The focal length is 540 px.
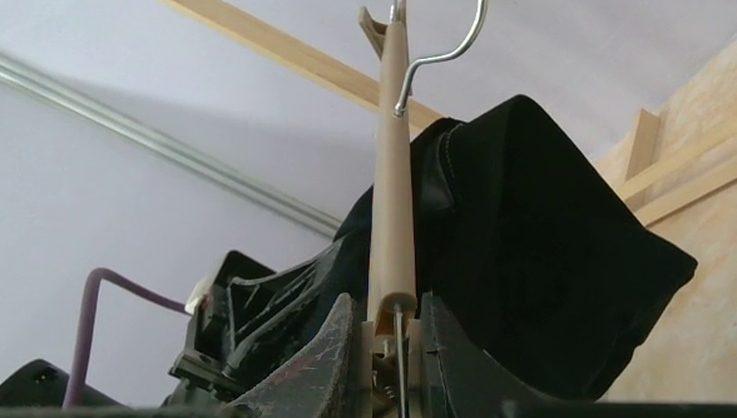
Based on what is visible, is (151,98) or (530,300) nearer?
(530,300)

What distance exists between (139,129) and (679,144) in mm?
835

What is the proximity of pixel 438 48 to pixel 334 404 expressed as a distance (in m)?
0.59

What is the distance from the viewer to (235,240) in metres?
0.95

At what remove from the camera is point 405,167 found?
19.4 centimetres

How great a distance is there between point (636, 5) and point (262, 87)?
49.4 cm

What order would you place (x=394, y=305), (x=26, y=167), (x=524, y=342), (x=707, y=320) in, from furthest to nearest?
(x=26, y=167)
(x=707, y=320)
(x=524, y=342)
(x=394, y=305)

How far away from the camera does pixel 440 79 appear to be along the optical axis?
25.64 inches

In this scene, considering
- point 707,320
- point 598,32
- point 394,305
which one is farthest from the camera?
point 598,32

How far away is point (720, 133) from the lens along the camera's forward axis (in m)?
0.34

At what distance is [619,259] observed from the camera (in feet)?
0.72

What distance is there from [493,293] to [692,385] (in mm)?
199

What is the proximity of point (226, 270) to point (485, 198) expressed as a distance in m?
0.20

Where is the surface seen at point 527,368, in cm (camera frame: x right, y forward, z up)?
(6.6, 21.9, -6.7)

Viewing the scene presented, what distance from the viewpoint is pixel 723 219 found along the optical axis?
1.186 ft

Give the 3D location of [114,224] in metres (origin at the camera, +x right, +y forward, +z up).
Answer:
(-0.407, 0.910, -0.025)

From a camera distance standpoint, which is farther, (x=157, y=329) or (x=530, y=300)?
(x=157, y=329)

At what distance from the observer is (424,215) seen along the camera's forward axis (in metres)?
0.23

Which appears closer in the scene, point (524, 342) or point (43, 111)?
point (524, 342)

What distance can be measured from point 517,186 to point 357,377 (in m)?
0.15

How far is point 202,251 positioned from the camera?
0.93 meters

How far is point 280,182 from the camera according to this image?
962 mm

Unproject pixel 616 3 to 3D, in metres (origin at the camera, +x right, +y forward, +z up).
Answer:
(0.230, 0.490, 0.191)
